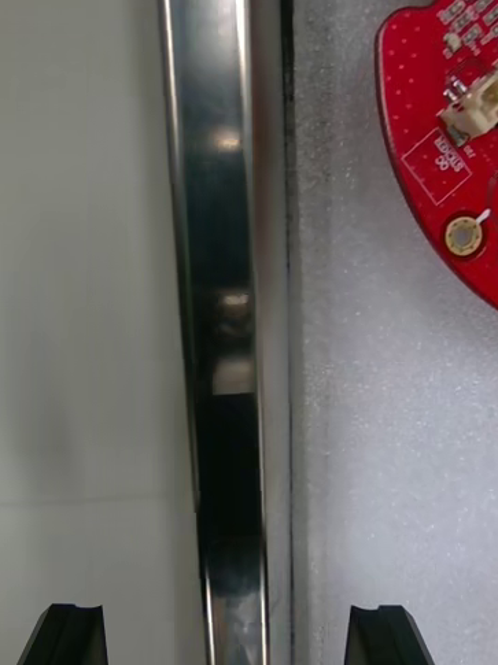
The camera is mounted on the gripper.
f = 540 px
For the shiny metal tray at 217,265 versus pixel 148,442, the deeper object is pixel 148,442.
Relative to the camera, pixel 421,310 sits at a depth of 10.5 centimetres.
The distance of the shiny metal tray at 217,265 from pixel 95,412 is about 5.2 centimetres.
Measured from the camera, pixel 95,412 is 11.3 centimetres away.
The depth of pixel 137,422 is 11.3 centimetres.
Pixel 335,523 has a depth from the camera of 11.8 centimetres.
